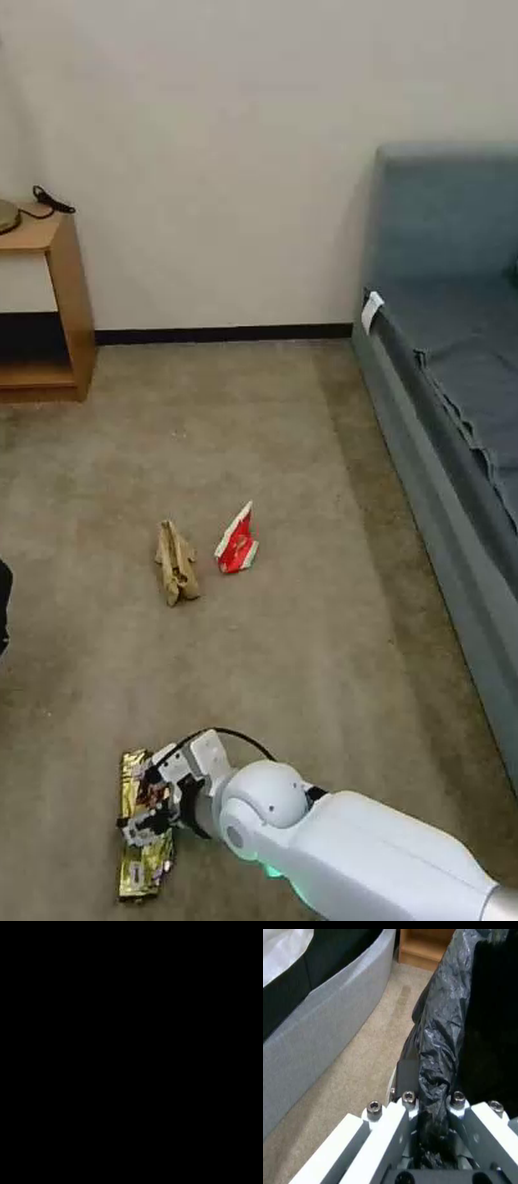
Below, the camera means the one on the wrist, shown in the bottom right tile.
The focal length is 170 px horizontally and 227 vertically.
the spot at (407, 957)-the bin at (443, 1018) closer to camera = the bin at (443, 1018)
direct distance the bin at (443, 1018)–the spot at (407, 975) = 0.907 m
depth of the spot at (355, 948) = 0.583 m
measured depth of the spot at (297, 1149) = 0.431 m
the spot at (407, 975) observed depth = 0.956 m
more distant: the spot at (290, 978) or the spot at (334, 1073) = the spot at (334, 1073)
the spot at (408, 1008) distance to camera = 0.791 m
